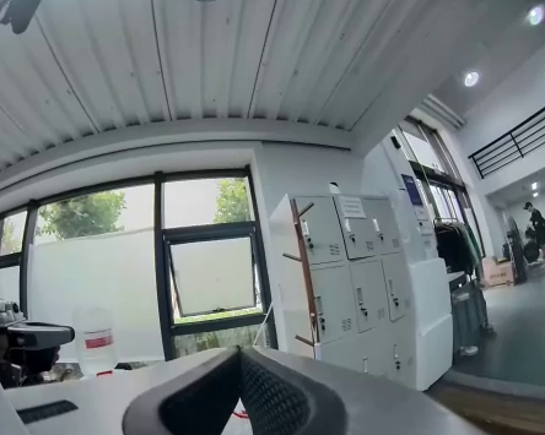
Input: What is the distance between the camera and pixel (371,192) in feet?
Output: 7 ft
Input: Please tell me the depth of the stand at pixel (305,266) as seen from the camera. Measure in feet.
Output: 3 ft
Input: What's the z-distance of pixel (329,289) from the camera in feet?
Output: 3 ft
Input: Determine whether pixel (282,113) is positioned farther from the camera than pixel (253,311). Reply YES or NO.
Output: YES
